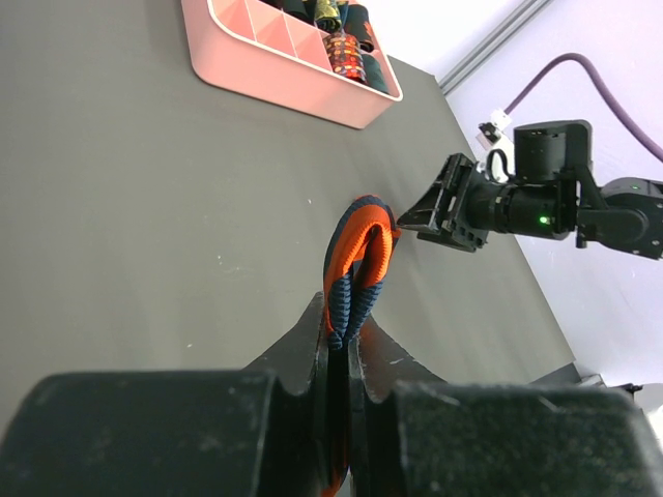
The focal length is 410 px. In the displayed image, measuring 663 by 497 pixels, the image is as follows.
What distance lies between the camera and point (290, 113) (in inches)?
22.43

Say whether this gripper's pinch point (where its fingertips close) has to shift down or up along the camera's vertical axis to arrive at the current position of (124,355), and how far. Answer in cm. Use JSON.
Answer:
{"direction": "down", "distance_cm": 6.2}

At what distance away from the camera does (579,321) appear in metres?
0.79

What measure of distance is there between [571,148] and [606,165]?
0.48 m

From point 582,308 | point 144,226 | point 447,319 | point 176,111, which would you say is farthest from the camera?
point 582,308

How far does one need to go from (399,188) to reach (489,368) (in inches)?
11.87

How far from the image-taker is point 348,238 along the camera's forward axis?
9.4cm

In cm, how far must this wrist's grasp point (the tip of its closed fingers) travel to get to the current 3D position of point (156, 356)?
23.4

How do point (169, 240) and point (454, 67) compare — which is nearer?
point (169, 240)

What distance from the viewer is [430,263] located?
1.998ft

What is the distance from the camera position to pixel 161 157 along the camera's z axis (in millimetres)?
407

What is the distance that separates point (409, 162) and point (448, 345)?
1.076 ft

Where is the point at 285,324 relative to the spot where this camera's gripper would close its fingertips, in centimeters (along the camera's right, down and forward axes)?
(-5.2, 5.6, 25.7)

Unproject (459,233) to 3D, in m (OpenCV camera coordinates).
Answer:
(0.148, -0.019, 0.490)

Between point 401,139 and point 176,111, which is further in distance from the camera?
point 401,139

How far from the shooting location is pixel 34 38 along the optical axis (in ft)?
1.25

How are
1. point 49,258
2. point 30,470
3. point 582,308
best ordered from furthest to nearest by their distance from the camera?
1. point 582,308
2. point 49,258
3. point 30,470

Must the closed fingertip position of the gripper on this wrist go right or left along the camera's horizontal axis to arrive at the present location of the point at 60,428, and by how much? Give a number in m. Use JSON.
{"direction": "left", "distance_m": 0.023}

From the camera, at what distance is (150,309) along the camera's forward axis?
334mm

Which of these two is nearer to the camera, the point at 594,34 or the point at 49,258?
the point at 49,258

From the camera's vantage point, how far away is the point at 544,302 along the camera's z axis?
78.3cm

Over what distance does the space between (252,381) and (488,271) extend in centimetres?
72.5

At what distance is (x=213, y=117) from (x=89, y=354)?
0.30 meters

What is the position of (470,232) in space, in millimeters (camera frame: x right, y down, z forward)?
(166, -21, 501)

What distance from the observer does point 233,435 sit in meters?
0.03

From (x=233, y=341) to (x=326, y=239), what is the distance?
18.2 cm

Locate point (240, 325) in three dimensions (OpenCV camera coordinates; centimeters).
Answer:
(-8.9, 7.1, 37.7)
